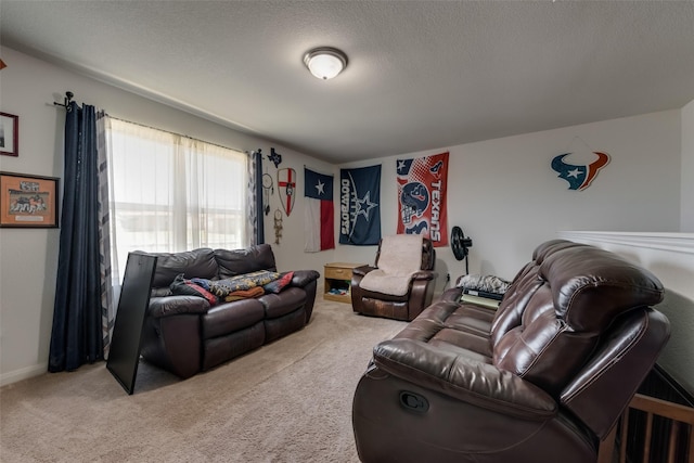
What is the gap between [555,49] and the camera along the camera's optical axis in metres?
1.89

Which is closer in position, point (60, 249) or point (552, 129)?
point (60, 249)

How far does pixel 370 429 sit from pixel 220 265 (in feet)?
7.62

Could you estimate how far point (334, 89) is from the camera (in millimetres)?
2459

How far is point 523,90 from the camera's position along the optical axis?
2.48m

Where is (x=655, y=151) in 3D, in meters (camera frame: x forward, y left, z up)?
(3.00, -3.35, 0.87)

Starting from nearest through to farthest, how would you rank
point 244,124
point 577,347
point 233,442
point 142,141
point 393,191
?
point 577,347
point 233,442
point 142,141
point 244,124
point 393,191

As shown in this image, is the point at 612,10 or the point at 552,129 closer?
the point at 612,10

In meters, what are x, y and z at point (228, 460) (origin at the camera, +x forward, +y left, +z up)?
(1.31, 0.56, -1.09)

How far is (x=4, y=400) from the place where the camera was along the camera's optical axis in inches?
68.4

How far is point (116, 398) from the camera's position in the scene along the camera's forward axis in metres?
1.77

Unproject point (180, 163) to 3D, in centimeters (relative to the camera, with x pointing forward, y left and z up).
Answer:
(292, 176, 72)

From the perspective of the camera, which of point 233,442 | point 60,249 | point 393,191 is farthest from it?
point 393,191

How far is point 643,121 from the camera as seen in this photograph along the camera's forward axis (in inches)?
119

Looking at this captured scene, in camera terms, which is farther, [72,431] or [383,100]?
[383,100]

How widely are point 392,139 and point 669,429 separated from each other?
353cm

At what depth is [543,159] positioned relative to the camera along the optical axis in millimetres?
3533

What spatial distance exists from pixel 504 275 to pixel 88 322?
14.9ft

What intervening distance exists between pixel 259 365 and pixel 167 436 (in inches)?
31.3

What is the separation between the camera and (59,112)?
2166mm

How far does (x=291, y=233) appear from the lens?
4320 millimetres

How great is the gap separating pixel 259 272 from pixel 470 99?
280 cm

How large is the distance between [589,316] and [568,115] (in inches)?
124
